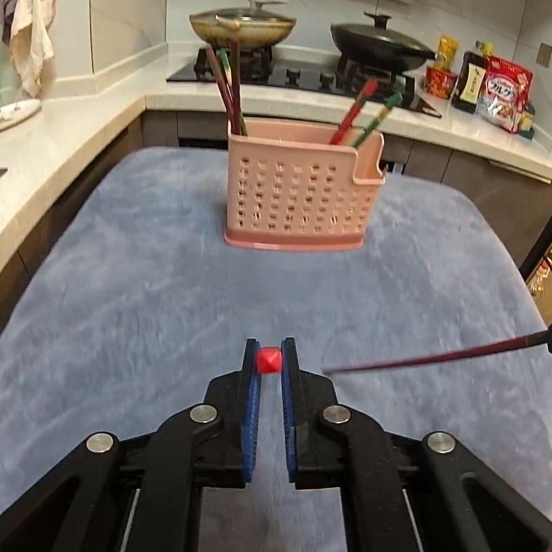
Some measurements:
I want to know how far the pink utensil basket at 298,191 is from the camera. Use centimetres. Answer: 37.0 centimetres
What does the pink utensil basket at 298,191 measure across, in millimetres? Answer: 178 millimetres
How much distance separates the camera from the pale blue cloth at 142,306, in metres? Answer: 0.337 metres
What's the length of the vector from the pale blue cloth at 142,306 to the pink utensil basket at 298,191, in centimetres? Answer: 21.0 centimetres
